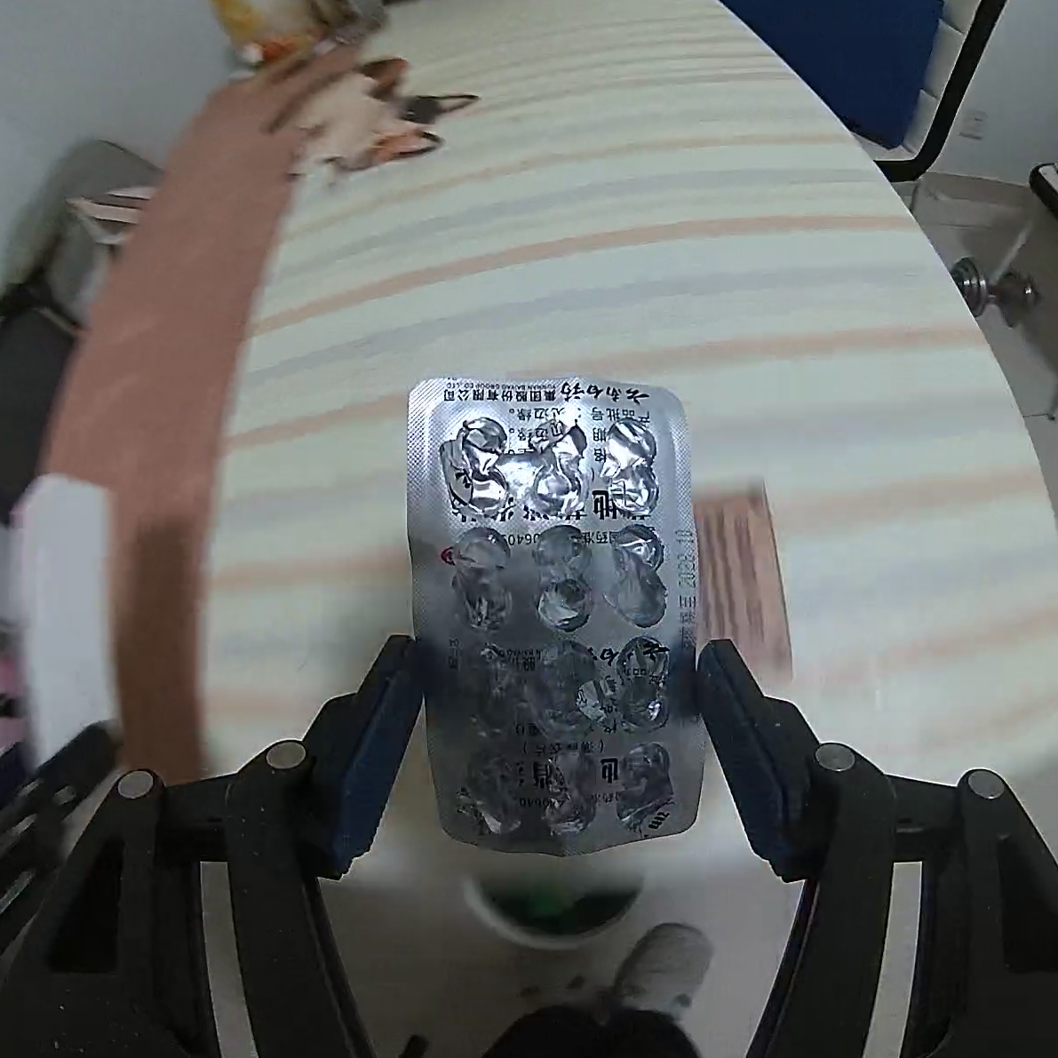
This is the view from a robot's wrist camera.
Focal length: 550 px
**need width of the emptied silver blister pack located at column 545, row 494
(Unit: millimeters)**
57 millimeters.

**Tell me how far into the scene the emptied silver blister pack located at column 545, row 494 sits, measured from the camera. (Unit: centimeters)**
10.4 centimeters.

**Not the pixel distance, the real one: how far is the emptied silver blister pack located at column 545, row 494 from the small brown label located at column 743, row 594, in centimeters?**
12.2 centimeters.

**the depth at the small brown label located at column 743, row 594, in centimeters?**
19.6 centimeters.

